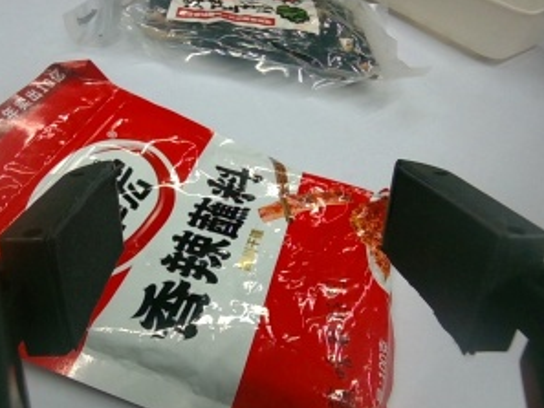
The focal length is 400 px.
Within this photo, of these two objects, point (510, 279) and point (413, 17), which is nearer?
point (510, 279)

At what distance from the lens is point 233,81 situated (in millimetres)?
293

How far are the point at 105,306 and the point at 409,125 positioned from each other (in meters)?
0.25

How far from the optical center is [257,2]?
33.3 cm

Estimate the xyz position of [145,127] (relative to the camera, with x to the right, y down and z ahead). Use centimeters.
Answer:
(-7.2, -4.4, 21.8)

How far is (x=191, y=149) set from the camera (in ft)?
0.72

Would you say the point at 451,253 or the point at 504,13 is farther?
the point at 504,13

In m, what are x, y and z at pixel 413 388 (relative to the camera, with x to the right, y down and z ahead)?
(0.056, 0.075, 0.167)

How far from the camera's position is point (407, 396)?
0.17m

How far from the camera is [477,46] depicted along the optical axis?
0.41 meters

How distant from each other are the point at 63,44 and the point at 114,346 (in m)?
0.24

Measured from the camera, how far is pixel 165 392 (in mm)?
136

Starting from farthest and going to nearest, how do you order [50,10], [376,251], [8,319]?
[50,10]
[376,251]
[8,319]

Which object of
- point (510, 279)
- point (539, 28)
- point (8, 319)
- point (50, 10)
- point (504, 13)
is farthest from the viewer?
point (539, 28)

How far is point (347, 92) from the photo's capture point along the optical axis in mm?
320

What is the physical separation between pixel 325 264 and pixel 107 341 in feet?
0.31

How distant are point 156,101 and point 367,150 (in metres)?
0.14

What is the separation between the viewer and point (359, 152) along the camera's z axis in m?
0.27

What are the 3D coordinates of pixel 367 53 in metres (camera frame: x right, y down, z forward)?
(0.074, -0.118, 0.322)

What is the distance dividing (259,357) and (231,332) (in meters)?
0.01

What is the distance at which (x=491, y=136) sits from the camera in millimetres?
323

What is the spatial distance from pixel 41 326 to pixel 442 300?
0.08m

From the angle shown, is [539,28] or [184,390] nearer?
[184,390]
